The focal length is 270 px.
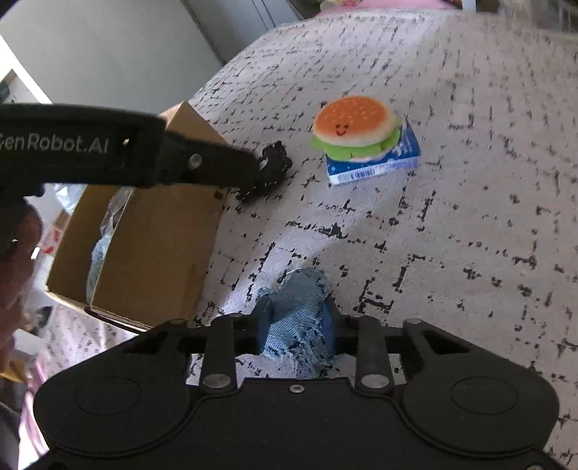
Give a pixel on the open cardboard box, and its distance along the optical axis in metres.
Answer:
(155, 235), 0.180 metres

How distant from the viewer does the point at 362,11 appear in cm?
41.6

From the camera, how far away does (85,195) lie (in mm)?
243

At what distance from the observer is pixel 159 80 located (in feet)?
3.73

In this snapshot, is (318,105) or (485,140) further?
(318,105)

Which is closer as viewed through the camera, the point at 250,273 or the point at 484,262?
the point at 484,262

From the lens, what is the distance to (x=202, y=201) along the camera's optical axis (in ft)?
0.76

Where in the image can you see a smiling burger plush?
(352, 123)

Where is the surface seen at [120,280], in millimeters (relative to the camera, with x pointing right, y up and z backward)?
(-116, -28, -149)

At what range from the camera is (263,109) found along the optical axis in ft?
1.08

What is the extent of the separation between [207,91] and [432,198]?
1.490ft

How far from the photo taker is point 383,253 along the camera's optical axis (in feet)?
0.54

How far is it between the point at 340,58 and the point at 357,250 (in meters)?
0.32

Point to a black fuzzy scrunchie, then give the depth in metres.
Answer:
(275,170), 0.227 metres

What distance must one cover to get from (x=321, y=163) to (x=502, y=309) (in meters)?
0.18

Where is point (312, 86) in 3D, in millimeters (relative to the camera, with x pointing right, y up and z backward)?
(20, 197, -313)

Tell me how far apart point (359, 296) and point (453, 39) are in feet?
1.28

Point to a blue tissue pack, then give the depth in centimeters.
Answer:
(375, 165), 18.5 centimeters

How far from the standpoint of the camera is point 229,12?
1.03m

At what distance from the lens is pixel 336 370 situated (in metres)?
0.13
